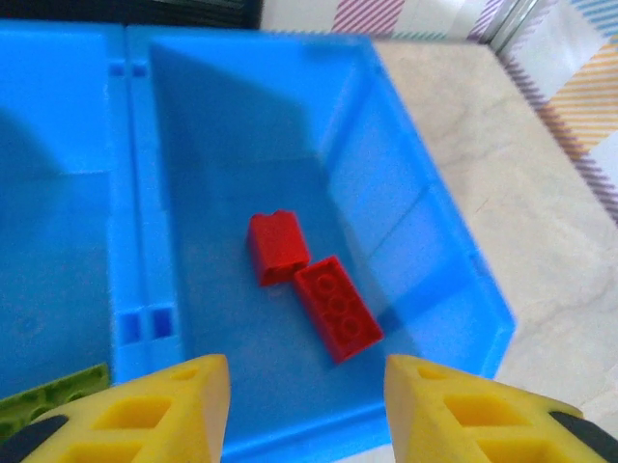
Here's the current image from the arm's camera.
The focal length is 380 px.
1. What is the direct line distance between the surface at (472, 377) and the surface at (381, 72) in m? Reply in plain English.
The distance is about 0.209 m.
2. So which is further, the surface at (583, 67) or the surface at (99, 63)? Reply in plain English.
the surface at (583, 67)
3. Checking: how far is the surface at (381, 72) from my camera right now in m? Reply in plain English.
The surface at (381, 72) sits about 0.239 m away.
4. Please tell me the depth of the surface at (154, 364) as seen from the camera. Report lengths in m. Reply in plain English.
It's roughly 0.128 m from the lens.
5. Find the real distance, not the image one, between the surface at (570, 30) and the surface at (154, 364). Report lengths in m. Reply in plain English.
Around 0.576 m, point to point.
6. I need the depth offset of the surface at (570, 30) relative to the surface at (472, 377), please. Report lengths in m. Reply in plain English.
Just about 0.379 m.
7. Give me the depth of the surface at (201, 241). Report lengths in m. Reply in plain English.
About 0.273 m from the camera.
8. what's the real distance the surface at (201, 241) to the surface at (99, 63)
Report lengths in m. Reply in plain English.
roughly 0.126 m
